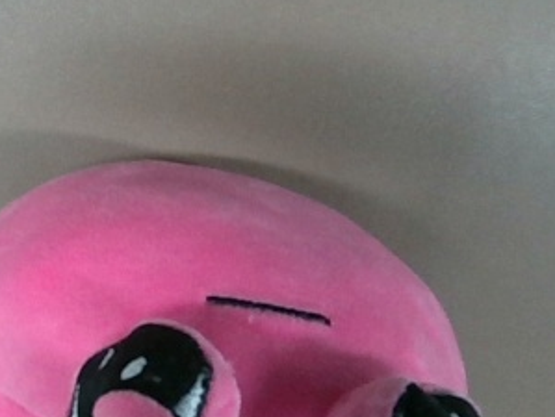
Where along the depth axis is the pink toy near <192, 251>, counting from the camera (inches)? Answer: 7.9 inches.
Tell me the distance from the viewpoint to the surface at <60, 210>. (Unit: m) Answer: 0.227 meters.
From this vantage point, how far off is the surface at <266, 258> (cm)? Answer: 20.3 centimeters.
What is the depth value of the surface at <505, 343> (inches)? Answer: 14.2 inches.
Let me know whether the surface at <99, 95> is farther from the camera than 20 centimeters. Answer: Yep.
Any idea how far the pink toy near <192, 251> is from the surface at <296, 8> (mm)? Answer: 143 millimeters.
